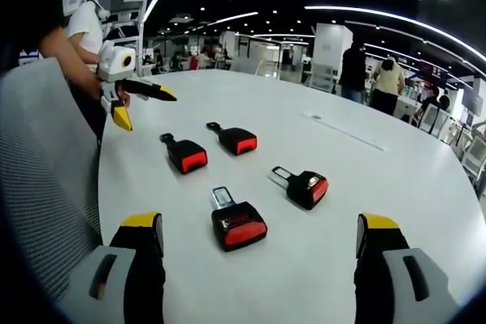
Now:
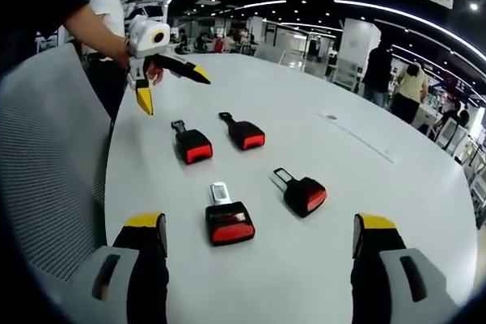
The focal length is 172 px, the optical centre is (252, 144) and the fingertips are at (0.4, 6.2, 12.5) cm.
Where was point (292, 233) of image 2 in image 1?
[302, 225]
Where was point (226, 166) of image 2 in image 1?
[222, 171]
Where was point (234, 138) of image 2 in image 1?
[225, 145]
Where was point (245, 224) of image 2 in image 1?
[256, 222]
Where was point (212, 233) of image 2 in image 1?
[223, 237]
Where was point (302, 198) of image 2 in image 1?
[306, 191]
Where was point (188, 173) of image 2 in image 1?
[185, 182]
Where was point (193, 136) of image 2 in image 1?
[185, 145]
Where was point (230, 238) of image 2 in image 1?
[243, 240]
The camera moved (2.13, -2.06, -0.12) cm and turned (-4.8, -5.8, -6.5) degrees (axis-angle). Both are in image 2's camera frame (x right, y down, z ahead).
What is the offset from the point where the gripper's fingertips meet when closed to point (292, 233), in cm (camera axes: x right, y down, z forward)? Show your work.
Match in image 1: (302, 225)
Lens distortion: noticeable, but triangulation still works here
Corrected for the turn = (302, 225) rotated by (4.8, 5.8, 6.5) degrees = (310, 216)
Shift in x = 310 - 292 = 18 px
Pixels from centre = 310 - 252 = 58 px
Depth = (focal length × move right - pixels from centre × move ahead) / shift = (172 × 2.13 - 58 × (-0.12)) / 18 = (366.36 - (-6.96)) / 18 = 373.32 / 18 = 20.7 cm
Right of the camera ≈ 5.4 cm
Down from the camera ≈ 12.1 cm
From the fingertips = (right, down, depth) - fingertips = (5.4, 12.1, 20.7) - (0.4, 6.2, 12.5) = (5.0, 5.9, 8.2) cm
Between the fingers? no
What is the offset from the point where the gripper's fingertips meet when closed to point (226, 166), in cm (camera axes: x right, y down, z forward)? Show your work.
Match in image 1: (222, 171)
Lens distortion: small
Corrected for the turn = (222, 171) rotated by (4.8, 5.8, 6.5) degrees = (238, 154)
Shift in x = 238 - 226 = 12 px
Pixels from centre = 238 - 252 = -14 px
Depth = (focal length × move right - pixels from centre × move ahead) / shift = (172 × 2.13 - (-14) × (-0.12)) / 12 = (366.36 - 1.68) / 12 = 364.68 / 12 = 30.4 cm
Right of the camera ≈ -4.8 cm
Down from the camera ≈ 3.9 cm
From the fingertips = (right, down, depth) - fingertips = (-4.8, 3.9, 30.4) - (0.4, 6.2, 12.5) = (-5.2, -2.3, 17.9) cm
Between the fingers? no
